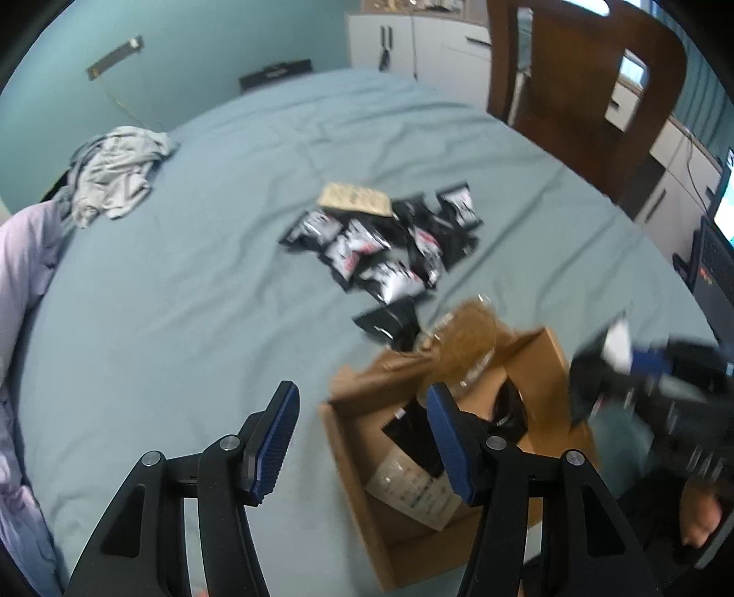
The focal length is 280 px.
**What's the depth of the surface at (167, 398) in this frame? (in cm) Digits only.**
22.2

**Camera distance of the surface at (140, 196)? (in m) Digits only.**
0.373

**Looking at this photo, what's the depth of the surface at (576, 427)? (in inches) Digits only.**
5.9

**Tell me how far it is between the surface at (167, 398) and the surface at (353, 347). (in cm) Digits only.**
19.6

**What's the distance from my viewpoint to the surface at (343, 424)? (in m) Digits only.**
0.214

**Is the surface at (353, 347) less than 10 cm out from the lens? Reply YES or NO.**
NO

